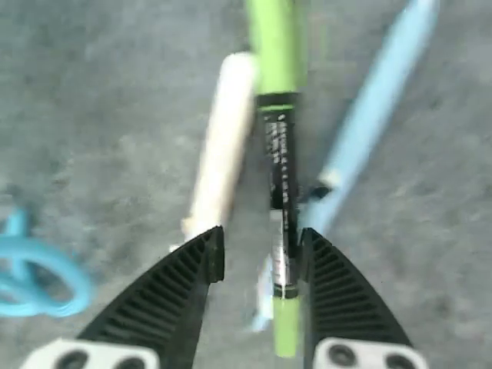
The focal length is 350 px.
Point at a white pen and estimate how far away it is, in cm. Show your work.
Pixel: (224, 138)
Edge pixels: (204, 143), (244, 153)
Apparent span = √((244 - 204)² + (153 - 143)²) = 41 px
Actual span ≈ 1.6 cm
Distance = focal length × actual span / apparent span = 350 × 1.6 / 41 = 13.7 cm
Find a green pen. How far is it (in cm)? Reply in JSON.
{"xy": [277, 154], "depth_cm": 12.7}
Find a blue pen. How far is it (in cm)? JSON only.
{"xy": [369, 115], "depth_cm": 12.8}
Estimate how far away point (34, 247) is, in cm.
12.0
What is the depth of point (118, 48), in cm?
12.9
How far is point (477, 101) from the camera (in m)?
0.133
